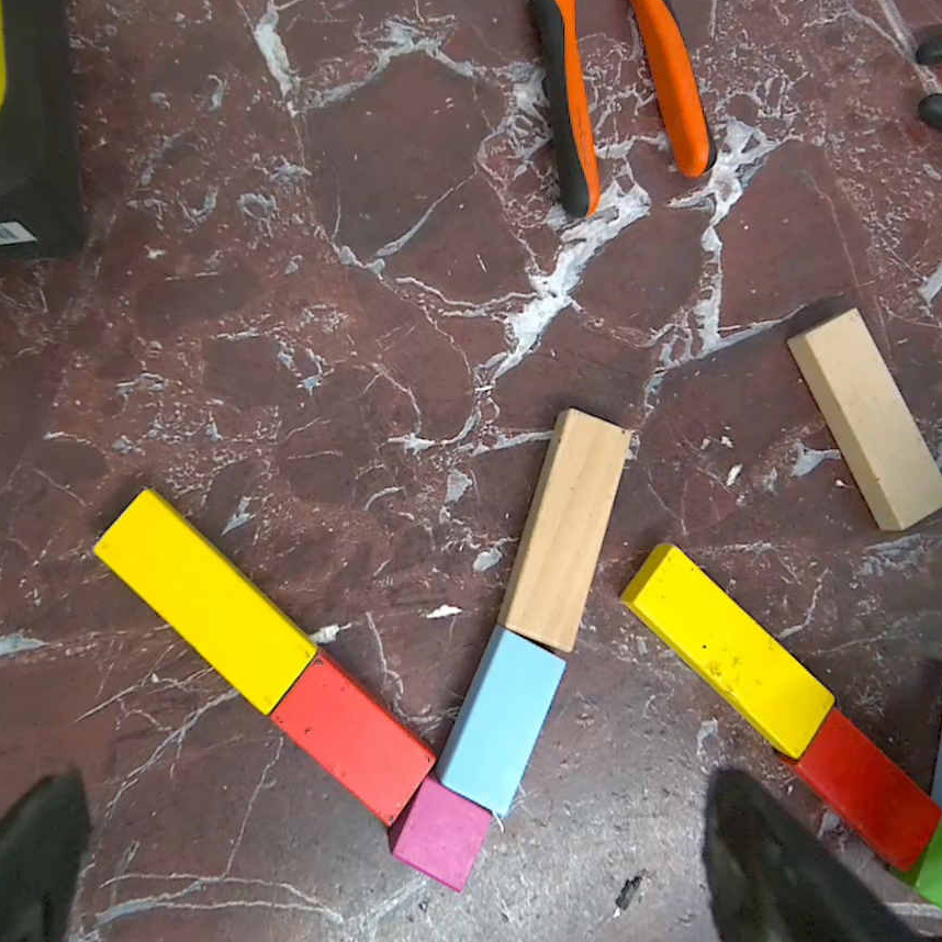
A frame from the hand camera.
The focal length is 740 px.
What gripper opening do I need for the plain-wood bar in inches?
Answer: About 1.4 in
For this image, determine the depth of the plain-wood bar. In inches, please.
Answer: About 12.9 in
